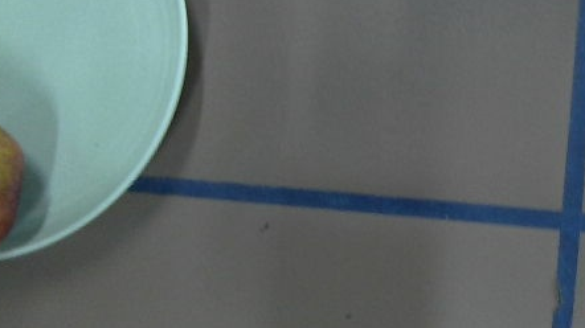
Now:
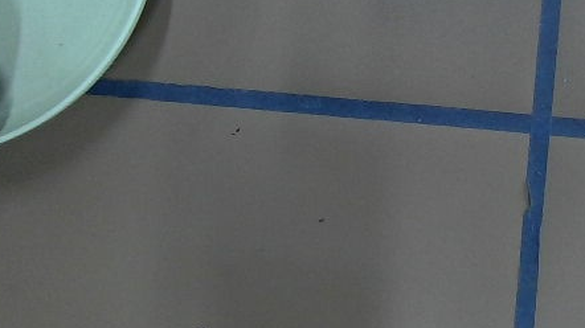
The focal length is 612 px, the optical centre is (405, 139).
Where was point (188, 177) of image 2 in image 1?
[220, 274]
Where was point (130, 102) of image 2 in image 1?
[163, 199]
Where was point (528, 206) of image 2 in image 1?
[559, 305]
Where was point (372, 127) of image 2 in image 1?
[401, 224]
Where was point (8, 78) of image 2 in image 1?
[47, 178]
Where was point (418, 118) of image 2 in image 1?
[447, 215]
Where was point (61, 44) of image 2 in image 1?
[97, 144]
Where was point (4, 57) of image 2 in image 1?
[44, 157]
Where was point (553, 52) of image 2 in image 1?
[583, 147]
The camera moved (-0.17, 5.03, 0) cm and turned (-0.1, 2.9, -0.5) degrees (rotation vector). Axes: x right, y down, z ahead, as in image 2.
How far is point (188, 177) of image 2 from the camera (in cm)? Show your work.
Match in image 1: (220, 274)
Lens distortion: small
Without the rotation = (220, 274) rotated by (0.1, -2.9, 0.5) degrees = (185, 273)
Disparity in y = 273 - 177 = 96 px
Pixels from centre = 273 - 139 = 134 px
Depth = (focal length × move down - pixels from centre × move ahead) / disparity = (612 × 5.03 - 134 × 0) / 96 = (3078.36 - 0) / 96 = 3078.36 / 96 = 32.1 cm
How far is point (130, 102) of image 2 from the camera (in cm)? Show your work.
Match in image 1: (163, 199)
Lens distortion: small
Without the rotation = (163, 199) rotated by (0.1, -2.9, 0.5) degrees = (126, 197)
Disparity in y = 197 - 102 = 95 px
Pixels from centre = 197 - 139 = 58 px
Depth = (focal length × move down - pixels from centre × move ahead) / disparity = (612 × 5.03 - 58 × 0) / 95 = (3078.36 - 0) / 95 = 3078.36 / 95 = 32.4 cm
